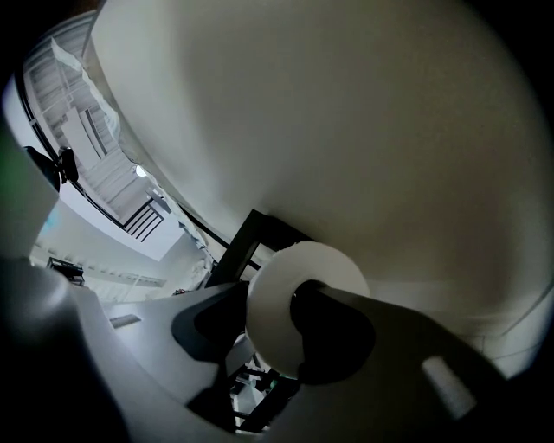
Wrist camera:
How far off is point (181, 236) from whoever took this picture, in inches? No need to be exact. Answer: ~89 in.
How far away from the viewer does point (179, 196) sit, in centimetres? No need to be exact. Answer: ~46 cm.
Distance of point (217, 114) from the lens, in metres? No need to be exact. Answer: ~0.06 m.
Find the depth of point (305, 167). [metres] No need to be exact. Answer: ~0.07 m.
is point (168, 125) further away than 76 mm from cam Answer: Yes.
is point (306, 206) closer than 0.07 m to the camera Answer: No.
